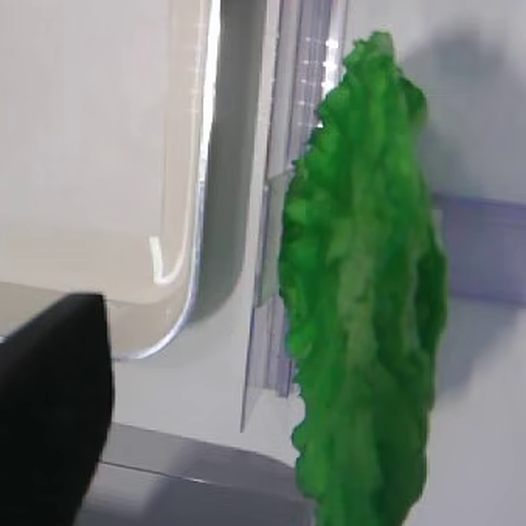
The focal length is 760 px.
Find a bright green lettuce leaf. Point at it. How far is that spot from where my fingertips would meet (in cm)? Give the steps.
Where the fingertips would meet: pixel (332, 340), depth: about 12.2 cm
Bright green lettuce leaf: pixel (363, 267), depth: about 15.4 cm
Ahead = object depth - fingertip depth = 15.4 - 12.2 = 3.2 cm
Right of the fingertips: about 0.6 cm
Down from the fingertips: about -0.8 cm
Straight-line distance = sqrt(ahead^2 + right^2 + down^2) = sqrt(3.2^2 + 0.6^2 + (-0.8)^2) = 3.4 cm
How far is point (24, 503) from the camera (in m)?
0.092
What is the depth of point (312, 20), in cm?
24.3
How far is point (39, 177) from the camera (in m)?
0.268
